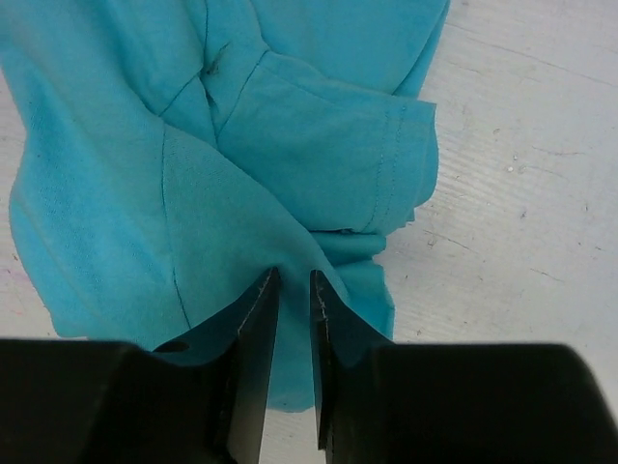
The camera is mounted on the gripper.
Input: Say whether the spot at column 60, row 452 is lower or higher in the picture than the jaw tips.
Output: The spot at column 60, row 452 is lower in the picture.
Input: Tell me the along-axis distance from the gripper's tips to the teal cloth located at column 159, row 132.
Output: Approximately 29 millimetres.
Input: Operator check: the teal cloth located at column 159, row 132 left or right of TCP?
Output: Pretty sure it's left.
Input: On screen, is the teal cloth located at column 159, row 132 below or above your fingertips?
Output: In the photo, the teal cloth located at column 159, row 132 is above the fingertips.
